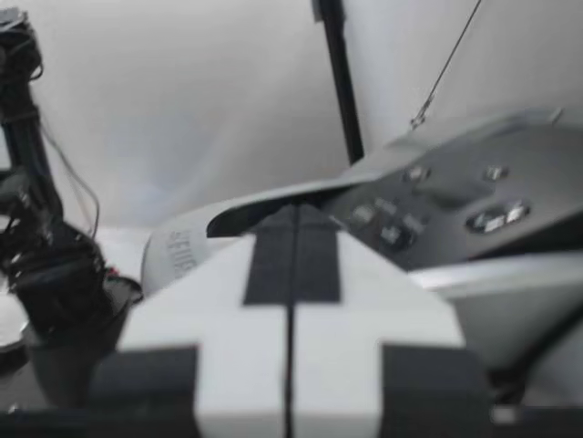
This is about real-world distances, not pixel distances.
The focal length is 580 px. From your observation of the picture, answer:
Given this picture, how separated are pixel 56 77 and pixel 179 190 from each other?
240mm

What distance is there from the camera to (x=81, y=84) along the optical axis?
0.842 metres

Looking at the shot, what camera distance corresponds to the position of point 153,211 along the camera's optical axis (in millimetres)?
929

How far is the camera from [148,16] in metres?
0.780

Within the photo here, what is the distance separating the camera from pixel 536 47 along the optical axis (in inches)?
20.69

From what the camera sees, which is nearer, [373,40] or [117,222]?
[373,40]

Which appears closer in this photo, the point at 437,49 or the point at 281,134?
the point at 437,49

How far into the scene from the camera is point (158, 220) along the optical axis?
0.935 m

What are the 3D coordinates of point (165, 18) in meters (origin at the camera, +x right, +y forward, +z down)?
(-0.165, 0.778, -0.280)

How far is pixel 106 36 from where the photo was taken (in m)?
0.802

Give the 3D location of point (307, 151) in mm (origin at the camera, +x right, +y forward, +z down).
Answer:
(27, 840, -109)

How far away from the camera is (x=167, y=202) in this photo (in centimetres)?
91.6

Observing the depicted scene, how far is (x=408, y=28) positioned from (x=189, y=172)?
402 mm

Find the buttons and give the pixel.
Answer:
[417,173]

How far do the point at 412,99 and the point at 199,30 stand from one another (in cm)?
30.3

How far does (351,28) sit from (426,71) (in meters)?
0.142

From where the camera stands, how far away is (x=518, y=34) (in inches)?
20.91
